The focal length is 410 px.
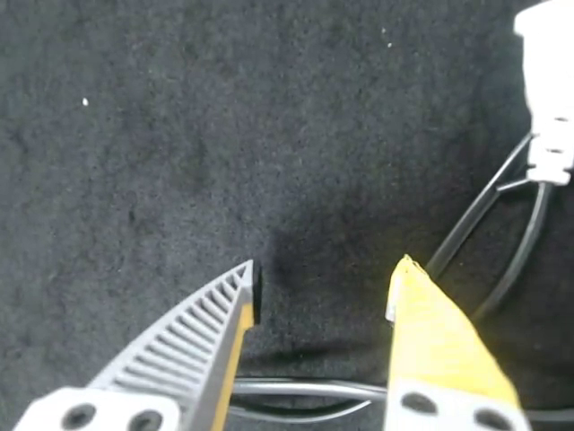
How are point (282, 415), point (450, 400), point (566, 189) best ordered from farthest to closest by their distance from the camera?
point (282, 415), point (566, 189), point (450, 400)

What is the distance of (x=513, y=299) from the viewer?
0.387ft

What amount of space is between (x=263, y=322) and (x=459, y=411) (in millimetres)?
75

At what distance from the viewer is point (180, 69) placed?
0.12 metres

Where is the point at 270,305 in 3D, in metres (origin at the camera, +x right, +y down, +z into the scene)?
(-0.002, 0.031, 0.133)

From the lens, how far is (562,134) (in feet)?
0.32

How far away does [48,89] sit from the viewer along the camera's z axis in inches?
5.30

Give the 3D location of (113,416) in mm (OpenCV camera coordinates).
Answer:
(-27, 34, 68)

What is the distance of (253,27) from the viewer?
119mm

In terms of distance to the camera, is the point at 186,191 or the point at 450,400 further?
the point at 186,191

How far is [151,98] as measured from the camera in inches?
5.07

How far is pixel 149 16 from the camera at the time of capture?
0.409 ft

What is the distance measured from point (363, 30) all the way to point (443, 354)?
8.5 cm

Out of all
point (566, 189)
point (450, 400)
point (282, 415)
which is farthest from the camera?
point (282, 415)

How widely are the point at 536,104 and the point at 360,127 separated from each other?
43mm

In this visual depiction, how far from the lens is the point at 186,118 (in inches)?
5.02

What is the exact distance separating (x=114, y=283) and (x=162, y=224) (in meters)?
0.03

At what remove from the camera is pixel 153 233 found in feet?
0.45

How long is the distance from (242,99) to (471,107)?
65mm

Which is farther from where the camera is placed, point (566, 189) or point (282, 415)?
point (282, 415)

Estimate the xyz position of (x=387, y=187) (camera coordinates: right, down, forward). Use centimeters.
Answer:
(3.2, -0.7, 12.0)

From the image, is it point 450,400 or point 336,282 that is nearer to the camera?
point 450,400

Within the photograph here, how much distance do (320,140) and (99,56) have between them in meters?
0.07
